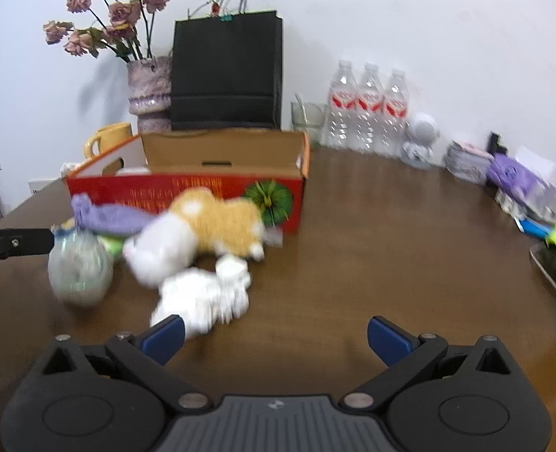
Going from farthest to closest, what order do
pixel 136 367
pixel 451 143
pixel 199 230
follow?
1. pixel 451 143
2. pixel 199 230
3. pixel 136 367

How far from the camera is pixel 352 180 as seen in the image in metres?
0.493

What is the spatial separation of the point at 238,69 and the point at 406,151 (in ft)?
1.440

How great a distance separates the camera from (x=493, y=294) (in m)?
0.247

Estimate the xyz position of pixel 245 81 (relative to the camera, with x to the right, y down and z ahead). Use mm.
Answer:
(-69, -317, 559)

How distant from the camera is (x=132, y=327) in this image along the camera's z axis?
0.202m

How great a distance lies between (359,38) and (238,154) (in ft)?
1.392

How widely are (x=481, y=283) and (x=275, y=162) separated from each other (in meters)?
0.393

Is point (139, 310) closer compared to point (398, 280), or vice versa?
point (139, 310)

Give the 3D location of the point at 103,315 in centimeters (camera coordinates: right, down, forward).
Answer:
(-15.7, 7.7, 20.9)

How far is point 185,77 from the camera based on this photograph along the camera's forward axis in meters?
0.573

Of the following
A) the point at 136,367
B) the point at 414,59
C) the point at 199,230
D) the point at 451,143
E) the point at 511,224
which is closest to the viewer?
the point at 136,367

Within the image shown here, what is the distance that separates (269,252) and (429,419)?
0.260 m

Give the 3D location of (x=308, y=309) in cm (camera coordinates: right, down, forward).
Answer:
(2.6, 7.1, 23.1)

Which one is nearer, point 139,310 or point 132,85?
point 139,310

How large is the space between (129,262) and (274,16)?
54.2 centimetres

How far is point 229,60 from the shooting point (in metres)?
0.542

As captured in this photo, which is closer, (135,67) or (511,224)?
(511,224)

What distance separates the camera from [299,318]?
22.2 cm

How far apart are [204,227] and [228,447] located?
0.754ft

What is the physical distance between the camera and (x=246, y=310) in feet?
0.749

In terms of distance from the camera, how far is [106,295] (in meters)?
0.231

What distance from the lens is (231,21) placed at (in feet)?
1.640
